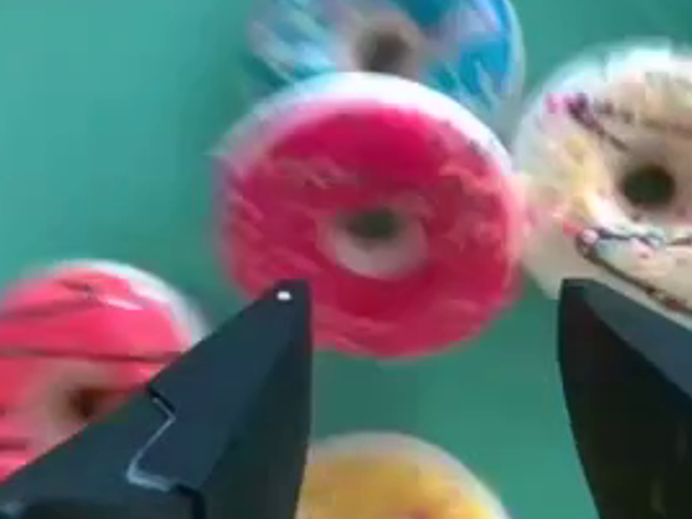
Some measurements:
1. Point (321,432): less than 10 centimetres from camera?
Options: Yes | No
No
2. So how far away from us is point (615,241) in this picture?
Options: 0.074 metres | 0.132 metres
0.132 metres
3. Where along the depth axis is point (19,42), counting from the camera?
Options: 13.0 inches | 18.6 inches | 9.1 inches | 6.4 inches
6.4 inches
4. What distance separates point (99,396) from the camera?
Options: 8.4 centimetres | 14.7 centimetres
14.7 centimetres
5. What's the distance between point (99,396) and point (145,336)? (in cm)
1.3 centimetres
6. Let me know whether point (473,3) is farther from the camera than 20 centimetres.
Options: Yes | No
No
